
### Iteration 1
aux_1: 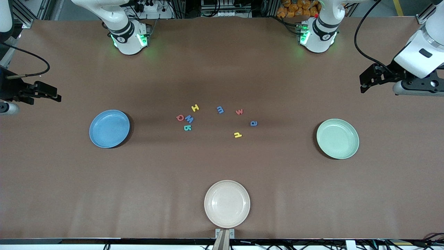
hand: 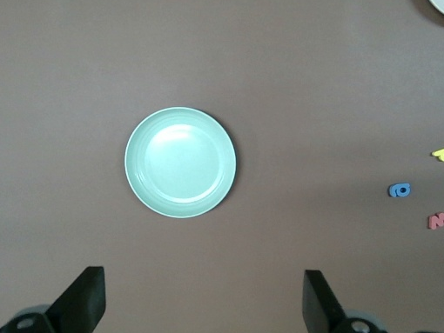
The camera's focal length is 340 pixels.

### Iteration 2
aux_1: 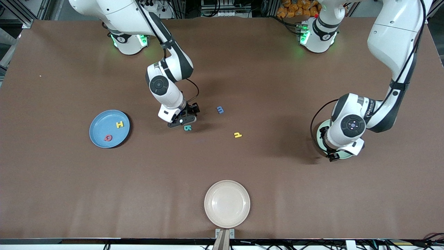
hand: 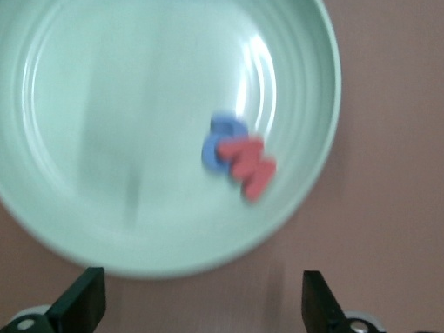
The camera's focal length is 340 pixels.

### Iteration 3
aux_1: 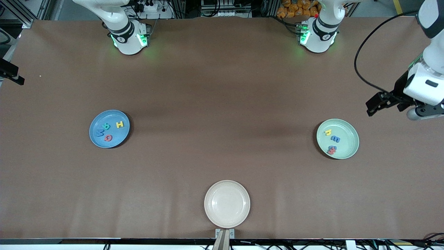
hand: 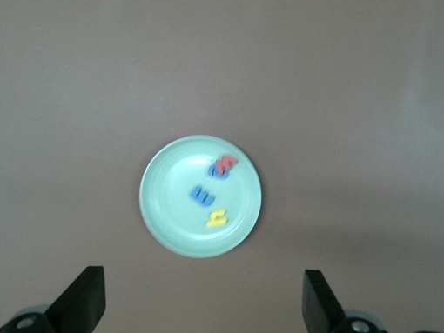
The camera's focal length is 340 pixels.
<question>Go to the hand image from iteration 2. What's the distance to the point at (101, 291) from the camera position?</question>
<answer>5.9 inches</answer>
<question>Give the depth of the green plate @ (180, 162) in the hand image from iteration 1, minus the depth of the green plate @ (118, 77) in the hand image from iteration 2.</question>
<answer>16.7 inches</answer>
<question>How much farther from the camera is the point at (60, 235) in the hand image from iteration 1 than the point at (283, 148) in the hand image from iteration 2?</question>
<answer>18.6 inches</answer>
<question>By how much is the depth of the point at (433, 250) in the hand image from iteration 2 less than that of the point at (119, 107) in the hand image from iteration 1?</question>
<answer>16.7 inches</answer>
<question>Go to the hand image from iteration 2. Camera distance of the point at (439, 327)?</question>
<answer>7.8 inches</answer>
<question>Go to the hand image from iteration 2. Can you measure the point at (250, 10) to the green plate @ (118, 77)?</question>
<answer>3.4 inches</answer>
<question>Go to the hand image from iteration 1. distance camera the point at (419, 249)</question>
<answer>24.6 inches</answer>
